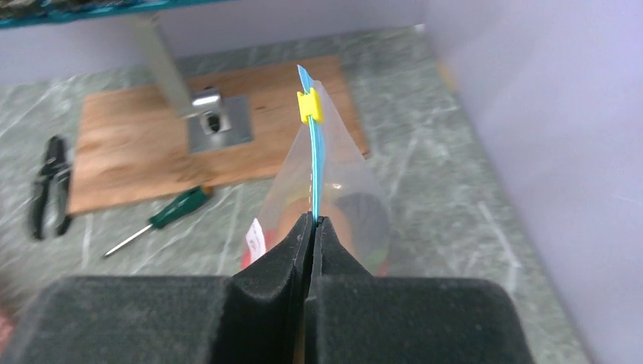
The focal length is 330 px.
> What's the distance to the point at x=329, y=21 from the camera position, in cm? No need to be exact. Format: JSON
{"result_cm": 62}
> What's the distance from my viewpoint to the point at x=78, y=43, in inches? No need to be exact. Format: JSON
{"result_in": 22}
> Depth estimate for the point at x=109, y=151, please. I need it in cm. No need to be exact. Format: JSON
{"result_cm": 50}
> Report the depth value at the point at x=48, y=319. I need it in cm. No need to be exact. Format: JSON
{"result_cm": 3}
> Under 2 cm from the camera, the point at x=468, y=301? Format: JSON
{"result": false}
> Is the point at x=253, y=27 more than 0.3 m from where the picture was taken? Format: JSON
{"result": true}
